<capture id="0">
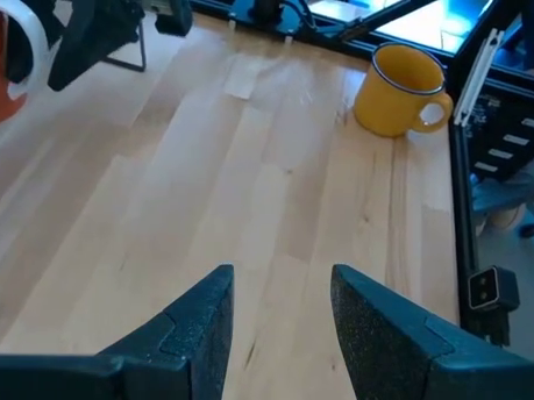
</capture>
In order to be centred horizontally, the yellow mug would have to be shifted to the left.
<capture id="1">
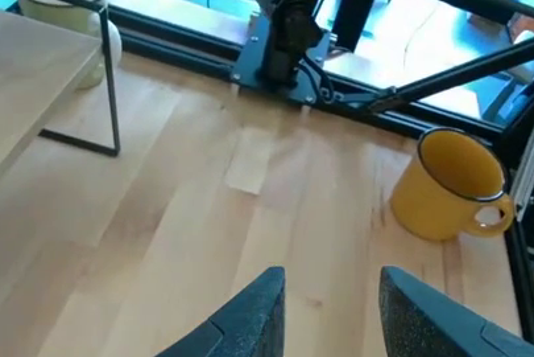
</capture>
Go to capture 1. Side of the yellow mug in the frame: right.
